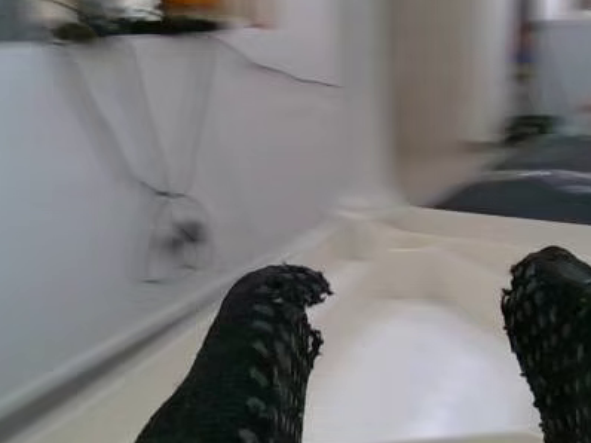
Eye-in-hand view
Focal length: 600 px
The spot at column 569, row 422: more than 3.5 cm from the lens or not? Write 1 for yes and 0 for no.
1
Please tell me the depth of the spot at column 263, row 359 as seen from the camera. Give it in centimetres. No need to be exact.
7 cm
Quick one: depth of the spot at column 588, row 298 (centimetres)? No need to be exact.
7 cm
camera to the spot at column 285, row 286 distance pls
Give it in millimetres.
88 mm
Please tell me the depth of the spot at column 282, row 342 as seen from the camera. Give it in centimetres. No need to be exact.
8 cm
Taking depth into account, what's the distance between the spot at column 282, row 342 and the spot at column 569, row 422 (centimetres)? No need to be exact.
4 cm
